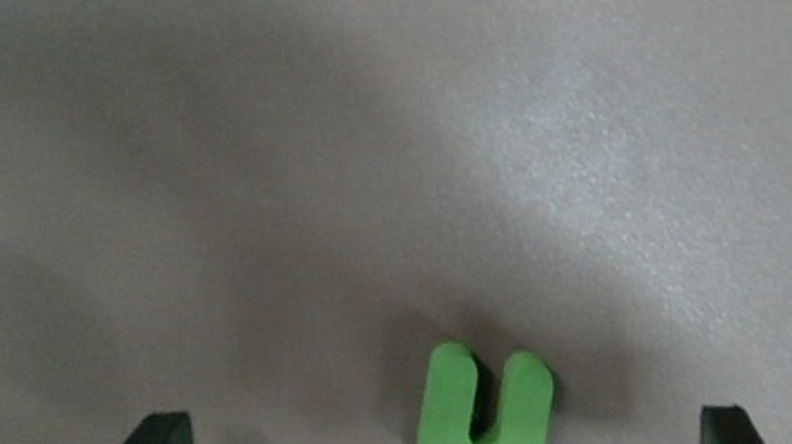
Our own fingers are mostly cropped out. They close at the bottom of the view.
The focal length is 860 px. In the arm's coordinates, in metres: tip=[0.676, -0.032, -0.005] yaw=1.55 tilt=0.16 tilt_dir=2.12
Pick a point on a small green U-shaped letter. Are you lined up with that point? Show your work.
Small green U-shaped letter: at (451, 418)
Going straight down, the gripper lands at: (449, 424)
Gap right in the picture ≈ 0.000 m
Gap up in the picture ≈ 0.003 m
Picture right, in the arm's axes = (cos(yaw), sin(yaw)) = (cos(1.55), sin(1.55)) = (0.021, 1.000)
Picture up, in the arm's axes = (-sin(yaw), cos(yaw)) = (-1.000, 0.021)
Move = gap right · picture right + gap up · picture up = 0.000 · (0.021, 1.000) + 0.003 · (-1.000, 0.021) = (-0.003, 0.000) m
Target = tip + move = (0.676, -0.032) + (-0.003, 0.000) = (0.673, -0.032) m
Length of the move = √((-0.003)² + 0.000²) = 0.003 m
Lined up (within 0.02 m)? 0.003 < 0.02, so yes
